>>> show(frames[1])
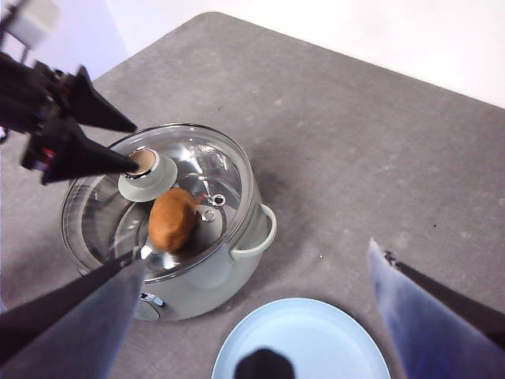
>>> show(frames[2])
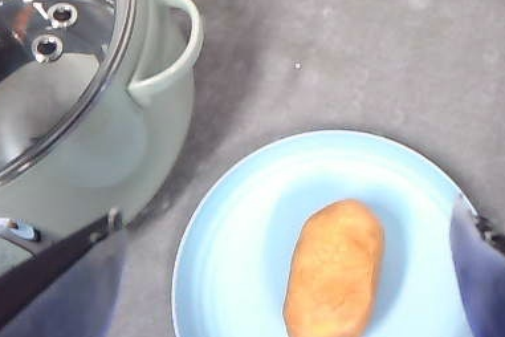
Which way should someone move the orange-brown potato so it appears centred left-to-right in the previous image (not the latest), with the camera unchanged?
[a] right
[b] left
a
